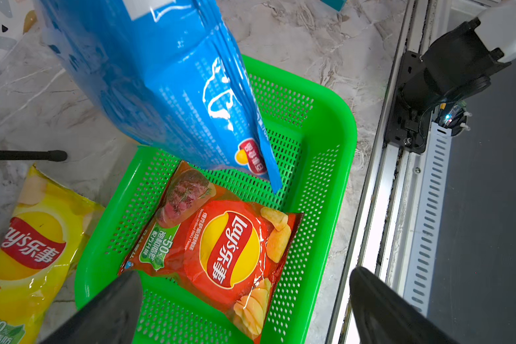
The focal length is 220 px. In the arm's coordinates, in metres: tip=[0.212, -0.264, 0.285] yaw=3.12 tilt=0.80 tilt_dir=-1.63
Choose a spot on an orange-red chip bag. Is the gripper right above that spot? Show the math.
Orange-red chip bag: pixel (216, 241)
Spot straight below the gripper: (239, 250)
Offset right in the image ~ -0.029 m
Offset up in the image ~ 0.009 m
Image right, in the arm's axes = (cos(yaw), sin(yaw)) = (cos(3.12), sin(3.12)) = (-1.000, 0.022)
Image up, in the arm's axes = (-sin(yaw), cos(yaw)) = (-0.022, -1.000)
Move = offset right * image right + offset up * image up = -0.029 * (-1.000, 0.022) + 0.009 * (-0.022, -1.000) = (0.029, -0.010) m
New position = tip + move = (0.212, -0.264) + (0.029, -0.010) = (0.241, -0.274) m
Distance to move = sqrt(0.029**2 + (-0.010)**2) = 0.031 m
Lined up (within 0.02 m)? 0.031 >= 0.02, so no
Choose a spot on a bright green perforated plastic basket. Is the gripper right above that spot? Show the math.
Bright green perforated plastic basket: pixel (309, 119)
Spot straight below the gripper: (239, 250)
Offset right in the image ~ 0.112 m
Offset up in the image ~ 0.181 m
Image right, in the arm's axes = (cos(yaw), sin(yaw)) = (cos(3.12), sin(3.12)) = (-1.000, 0.022)
Image up, in the arm's axes = (-sin(yaw), cos(yaw)) = (-0.022, -1.000)
Move = offset right * image right + offset up * image up = 0.112 * (-1.000, 0.022) + 0.181 * (-0.022, -1.000) = (-0.116, -0.179) m
New position = tip + move = (0.212, -0.264) + (-0.116, -0.179) = (0.096, -0.443) m
Distance to move = sqrt((-0.116)**2 + (-0.179)**2) = 0.213 m
Lined up (within 0.02 m)? 0.213 >= 0.02, so no
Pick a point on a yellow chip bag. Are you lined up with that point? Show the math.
Yellow chip bag: pixel (53, 215)
Spot straight below the gripper: (239, 250)
Offset right in the image ~ -0.245 m
Offset up in the image ~ 0.040 m
Image right, in the arm's axes = (cos(yaw), sin(yaw)) = (cos(3.12), sin(3.12)) = (-1.000, 0.022)
Image up, in the arm's axes = (-sin(yaw), cos(yaw)) = (-0.022, -1.000)
Move = offset right * image right + offset up * image up = -0.245 * (-1.000, 0.022) + 0.040 * (-0.022, -1.000) = (0.244, -0.045) m
New position = tip + move = (0.212, -0.264) + (0.244, -0.045) = (0.456, -0.309) m
Distance to move = sqrt(0.244**2 + (-0.045)**2) = 0.248 m
Lined up (within 0.02 m)? 0.248 >= 0.02, so no
